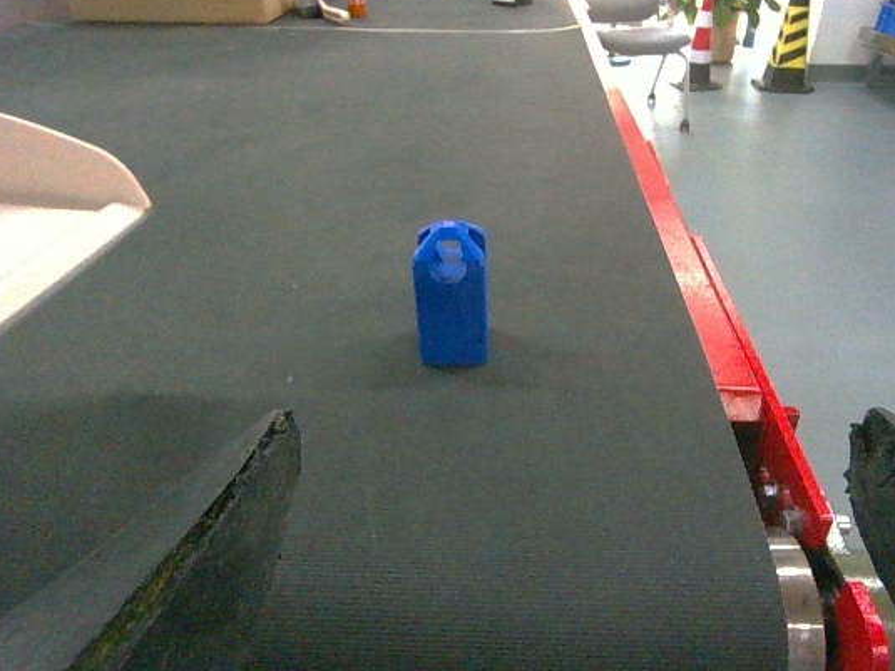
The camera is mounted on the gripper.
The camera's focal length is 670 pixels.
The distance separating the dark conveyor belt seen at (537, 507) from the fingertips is 281 millimetres.
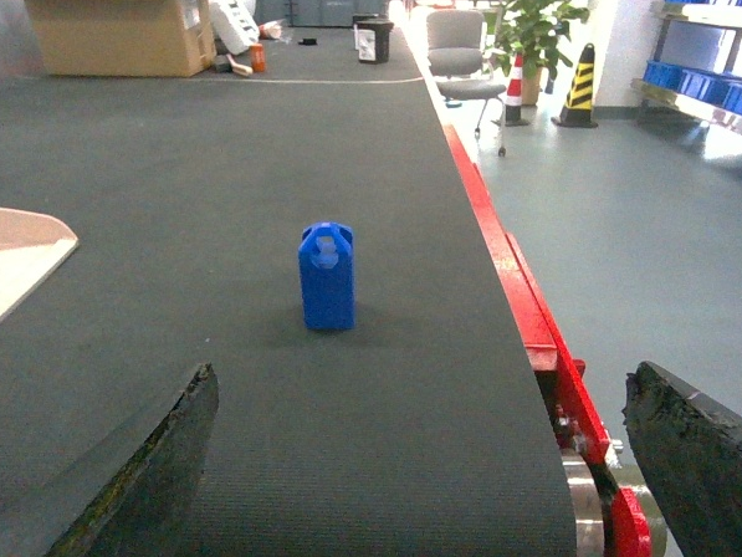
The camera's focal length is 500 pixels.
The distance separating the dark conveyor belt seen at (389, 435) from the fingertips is 279 millimetres.
